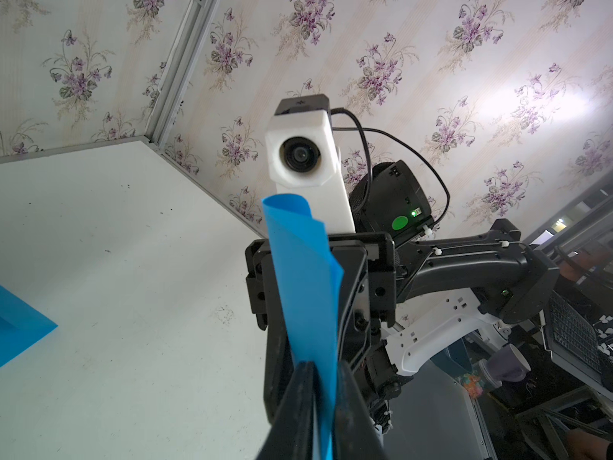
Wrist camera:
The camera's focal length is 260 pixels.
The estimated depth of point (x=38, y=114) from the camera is 51 cm.
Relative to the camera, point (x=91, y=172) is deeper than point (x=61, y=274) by 15 cm.
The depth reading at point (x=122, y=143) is 67 cm.
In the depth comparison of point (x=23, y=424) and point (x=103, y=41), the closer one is point (x=23, y=424).
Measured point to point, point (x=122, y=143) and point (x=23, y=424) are 57 cm apart.
